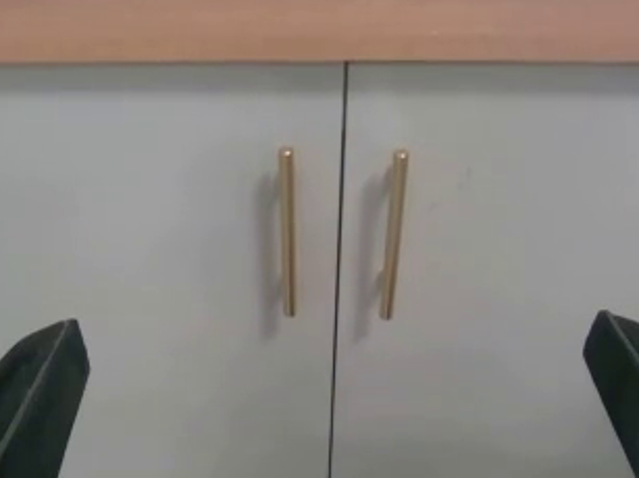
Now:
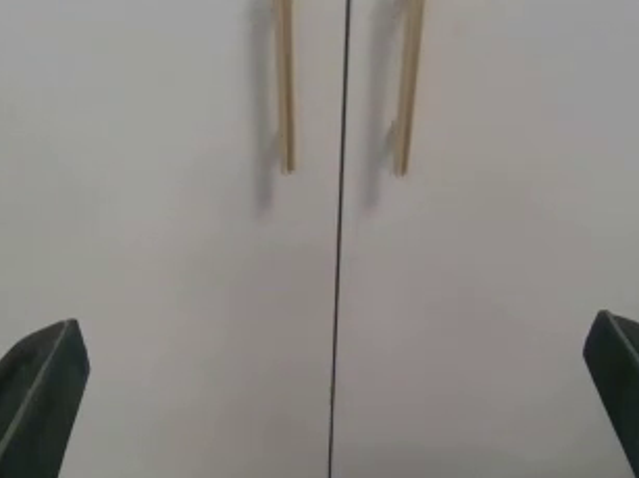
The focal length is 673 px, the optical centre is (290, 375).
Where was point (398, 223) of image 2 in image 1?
[385, 347]
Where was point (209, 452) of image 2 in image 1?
out of view
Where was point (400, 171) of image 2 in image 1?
[386, 316]
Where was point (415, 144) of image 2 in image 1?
[399, 289]
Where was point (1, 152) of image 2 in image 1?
[40, 291]
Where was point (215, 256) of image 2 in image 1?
[225, 371]
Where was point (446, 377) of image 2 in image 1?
[429, 464]
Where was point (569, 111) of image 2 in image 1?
[530, 265]
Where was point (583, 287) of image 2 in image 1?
[548, 396]
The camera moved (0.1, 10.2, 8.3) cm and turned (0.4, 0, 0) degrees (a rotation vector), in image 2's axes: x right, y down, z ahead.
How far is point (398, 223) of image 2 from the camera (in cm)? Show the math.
Same point in image 1: (385, 347)
Lens distortion: small
Corrected for the turn = (385, 347) rotated by (-0.4, 0, 0) degrees = (385, 352)
Parallax in y = 352 − 223 = 129 px
Pixels from centre = 352 − 375 = -23 px
Depth = (focal length × move down − pixels from centre × move ahead) / parallax = (673 × 10.2 − (-23) × 8.3) / 129 = (6864.6 − (-190.9)) / 129 = 7055.5 / 129 = 54.7 cm
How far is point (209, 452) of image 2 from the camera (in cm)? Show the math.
Same point in image 1: out of view, so can't triangulate
Depth by eye ≈ 73.7 cm
